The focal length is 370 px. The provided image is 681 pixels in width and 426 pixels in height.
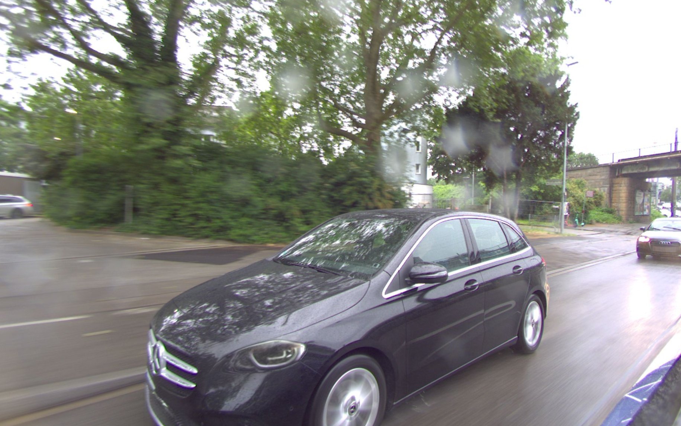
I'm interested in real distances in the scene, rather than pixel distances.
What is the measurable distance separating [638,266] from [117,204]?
60.3ft

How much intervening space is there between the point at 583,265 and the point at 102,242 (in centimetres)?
1494

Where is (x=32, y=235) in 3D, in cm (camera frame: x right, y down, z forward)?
(-1104, 78, 1325)

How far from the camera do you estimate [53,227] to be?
51.7 feet

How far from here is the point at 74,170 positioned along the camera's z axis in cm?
1654

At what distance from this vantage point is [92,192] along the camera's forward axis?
16.4 meters

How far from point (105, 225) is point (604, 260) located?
17.9 metres

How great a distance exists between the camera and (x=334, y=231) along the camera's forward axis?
4.03 meters

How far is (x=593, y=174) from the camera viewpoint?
140ft

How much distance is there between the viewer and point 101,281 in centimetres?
658

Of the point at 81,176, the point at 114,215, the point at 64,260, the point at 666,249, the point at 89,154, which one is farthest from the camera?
the point at 89,154

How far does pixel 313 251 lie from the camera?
387 cm

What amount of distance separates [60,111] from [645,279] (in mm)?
24684

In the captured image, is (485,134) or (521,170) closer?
(485,134)

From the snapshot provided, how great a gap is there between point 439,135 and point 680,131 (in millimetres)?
44297

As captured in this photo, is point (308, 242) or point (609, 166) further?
point (609, 166)

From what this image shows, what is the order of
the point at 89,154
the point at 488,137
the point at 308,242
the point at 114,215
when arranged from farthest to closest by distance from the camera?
1. the point at 488,137
2. the point at 89,154
3. the point at 114,215
4. the point at 308,242

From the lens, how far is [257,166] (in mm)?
15698

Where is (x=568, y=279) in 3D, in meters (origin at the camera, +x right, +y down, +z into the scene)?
(5.15, 1.45, 8.32)

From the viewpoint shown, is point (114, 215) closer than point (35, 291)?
No

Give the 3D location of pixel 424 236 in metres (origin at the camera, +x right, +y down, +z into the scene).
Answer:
(0.68, 0.19, 2.99)

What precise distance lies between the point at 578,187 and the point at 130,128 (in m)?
34.9

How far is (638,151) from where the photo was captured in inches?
1453
